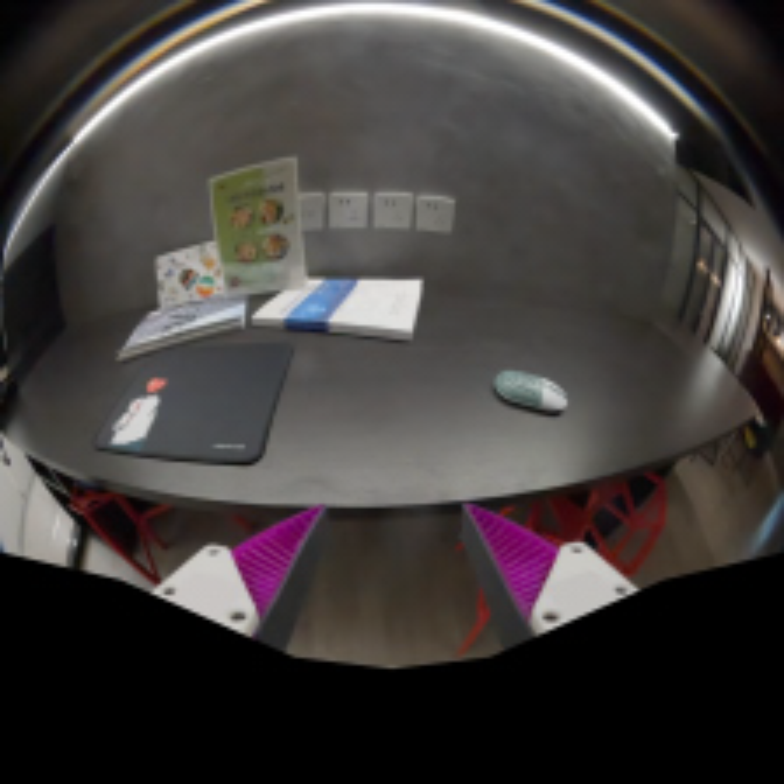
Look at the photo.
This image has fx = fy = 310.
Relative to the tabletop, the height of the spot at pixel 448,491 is 0.00 meters.
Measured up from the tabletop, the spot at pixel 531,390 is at 0.02 meters.
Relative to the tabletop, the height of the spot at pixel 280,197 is 0.23 meters.
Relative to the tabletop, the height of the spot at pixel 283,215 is 0.19 meters.
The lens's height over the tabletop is 0.24 meters.
